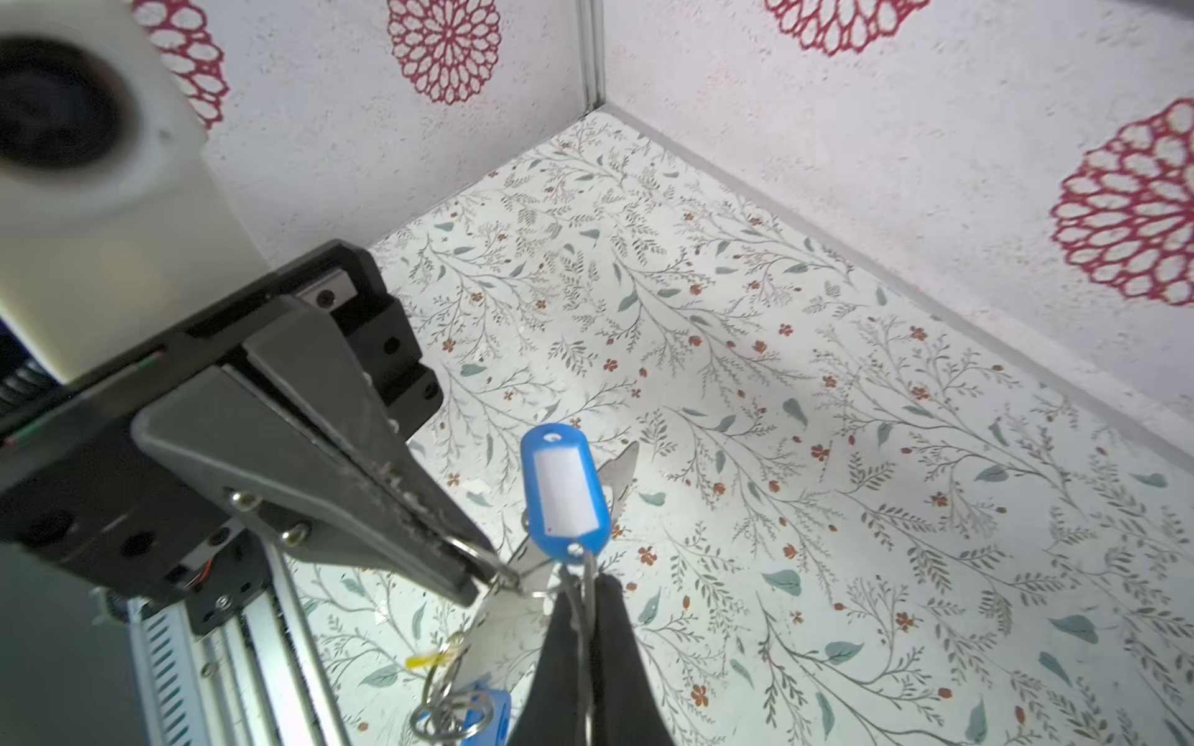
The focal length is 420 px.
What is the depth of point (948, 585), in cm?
36.0
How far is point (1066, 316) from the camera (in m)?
0.437
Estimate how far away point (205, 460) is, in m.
0.090
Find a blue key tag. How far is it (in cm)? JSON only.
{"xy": [566, 498], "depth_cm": 11.3}
